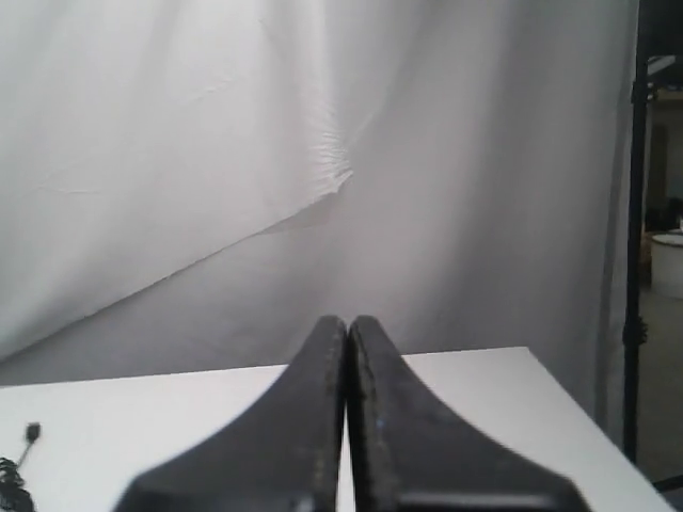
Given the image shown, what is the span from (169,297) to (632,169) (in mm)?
812

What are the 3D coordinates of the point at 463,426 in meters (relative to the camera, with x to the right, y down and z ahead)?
(0.017, 0.026, 0.073)

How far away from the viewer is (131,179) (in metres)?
0.861

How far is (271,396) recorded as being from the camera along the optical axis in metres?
0.080

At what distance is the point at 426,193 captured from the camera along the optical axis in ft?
2.947

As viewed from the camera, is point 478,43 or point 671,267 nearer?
point 478,43

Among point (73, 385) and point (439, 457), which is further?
point (73, 385)

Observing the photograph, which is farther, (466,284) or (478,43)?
(466,284)

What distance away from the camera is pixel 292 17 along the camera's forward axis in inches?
31.65

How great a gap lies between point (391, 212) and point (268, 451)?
0.850m

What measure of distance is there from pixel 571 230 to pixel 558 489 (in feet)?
3.155

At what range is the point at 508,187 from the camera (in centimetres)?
90.4

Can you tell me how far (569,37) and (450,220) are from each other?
34.2cm

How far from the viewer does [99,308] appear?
91.9cm

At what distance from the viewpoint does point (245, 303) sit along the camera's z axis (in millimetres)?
946

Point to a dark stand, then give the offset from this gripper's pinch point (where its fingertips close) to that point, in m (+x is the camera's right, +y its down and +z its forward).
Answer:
(636, 235), offset (0.493, -0.034, 0.767)

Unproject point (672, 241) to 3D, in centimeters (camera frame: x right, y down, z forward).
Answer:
(158.6, 3.0, 253.5)

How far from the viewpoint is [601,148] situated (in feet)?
2.943
